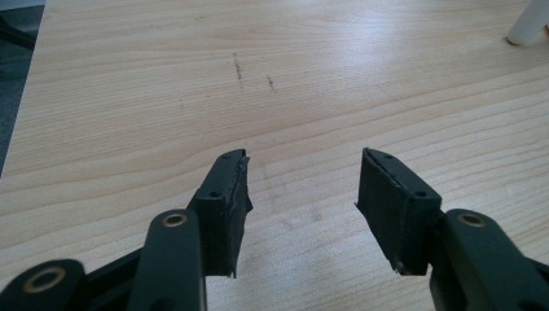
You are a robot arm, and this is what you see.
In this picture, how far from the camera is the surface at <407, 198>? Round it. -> 7 cm
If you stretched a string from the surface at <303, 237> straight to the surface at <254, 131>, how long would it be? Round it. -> 7 cm
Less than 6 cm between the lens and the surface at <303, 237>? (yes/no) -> No
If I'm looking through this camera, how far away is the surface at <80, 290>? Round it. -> 5 cm
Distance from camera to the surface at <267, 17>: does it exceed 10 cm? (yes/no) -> Yes
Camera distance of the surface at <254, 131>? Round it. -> 18 cm
